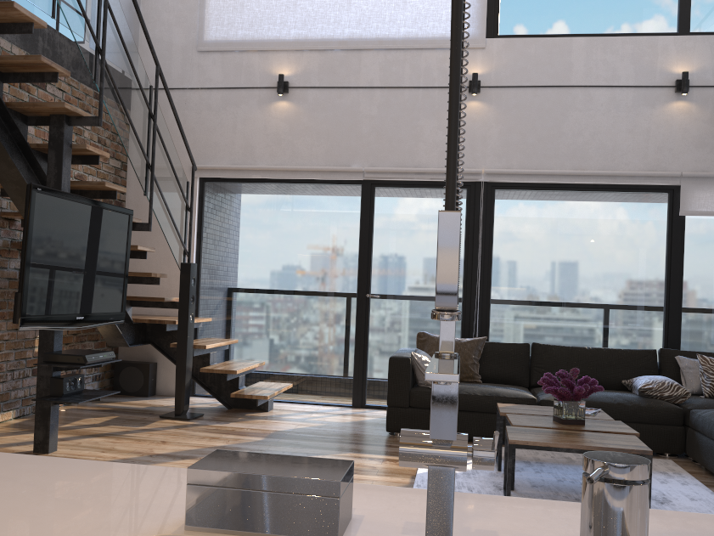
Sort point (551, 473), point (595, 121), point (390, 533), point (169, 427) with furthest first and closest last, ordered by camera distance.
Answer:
point (595, 121) → point (169, 427) → point (551, 473) → point (390, 533)

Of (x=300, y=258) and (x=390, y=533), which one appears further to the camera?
(x=300, y=258)

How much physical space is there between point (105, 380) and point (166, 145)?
96.4 inches

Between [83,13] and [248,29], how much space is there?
2.86 m

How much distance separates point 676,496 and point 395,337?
3.05 meters

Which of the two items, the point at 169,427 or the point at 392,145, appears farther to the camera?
the point at 392,145

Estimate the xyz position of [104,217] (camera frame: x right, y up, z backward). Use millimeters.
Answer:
(-1567, 310, -4619)

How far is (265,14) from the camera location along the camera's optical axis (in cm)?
693

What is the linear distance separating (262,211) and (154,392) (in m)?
1.95

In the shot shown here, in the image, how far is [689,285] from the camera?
6.43 metres

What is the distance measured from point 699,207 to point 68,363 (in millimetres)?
5066

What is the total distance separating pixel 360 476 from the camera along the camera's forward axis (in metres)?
4.18

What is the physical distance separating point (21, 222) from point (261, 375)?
8.35ft

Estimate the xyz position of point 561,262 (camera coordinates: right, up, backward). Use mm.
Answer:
(1767, 43, -6575)

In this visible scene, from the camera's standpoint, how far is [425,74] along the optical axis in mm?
6720

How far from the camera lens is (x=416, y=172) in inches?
262

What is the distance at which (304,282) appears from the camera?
686cm

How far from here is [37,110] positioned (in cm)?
435

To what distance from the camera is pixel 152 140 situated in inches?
205

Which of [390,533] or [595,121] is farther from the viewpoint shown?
[595,121]

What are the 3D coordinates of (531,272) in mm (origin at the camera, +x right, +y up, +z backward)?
(1520, -38, -6604)

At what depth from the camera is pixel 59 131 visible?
14.5 ft

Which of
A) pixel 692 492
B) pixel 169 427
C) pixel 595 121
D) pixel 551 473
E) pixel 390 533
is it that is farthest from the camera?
pixel 595 121
